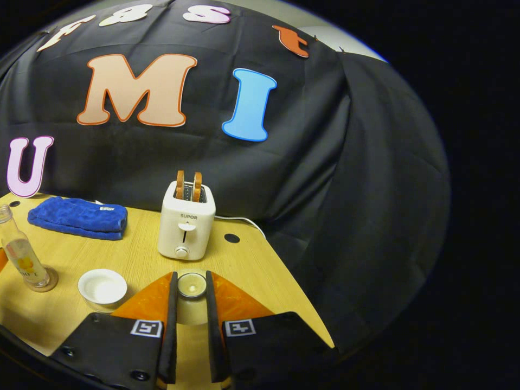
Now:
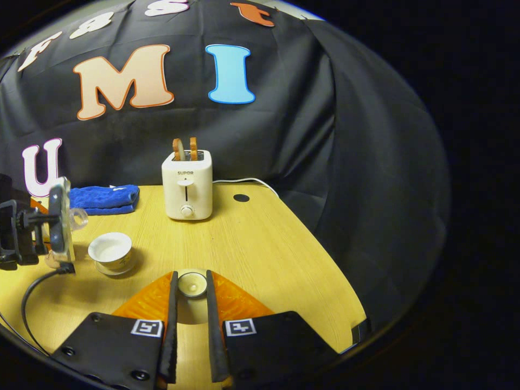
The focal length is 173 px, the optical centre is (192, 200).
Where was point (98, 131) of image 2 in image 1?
[96, 140]
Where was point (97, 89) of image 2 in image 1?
[106, 92]
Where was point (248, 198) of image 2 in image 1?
[238, 239]
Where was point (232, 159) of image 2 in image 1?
[229, 197]
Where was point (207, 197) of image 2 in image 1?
[204, 241]
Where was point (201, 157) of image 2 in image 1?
[203, 196]
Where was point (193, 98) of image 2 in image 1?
[205, 126]
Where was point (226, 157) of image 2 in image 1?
[224, 195]
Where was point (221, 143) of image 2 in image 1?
[222, 180]
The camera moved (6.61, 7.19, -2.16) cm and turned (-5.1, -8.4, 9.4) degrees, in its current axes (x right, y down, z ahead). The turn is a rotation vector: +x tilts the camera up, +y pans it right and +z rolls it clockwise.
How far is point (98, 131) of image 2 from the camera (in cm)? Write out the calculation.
Same point in image 1: (96, 140)
Lens distortion: too large to triangulate
Depth ~ 56.6 cm
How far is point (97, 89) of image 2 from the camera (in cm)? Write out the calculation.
Same point in image 1: (106, 92)
Lens distortion: too large to triangulate
Depth ~ 44.9 cm
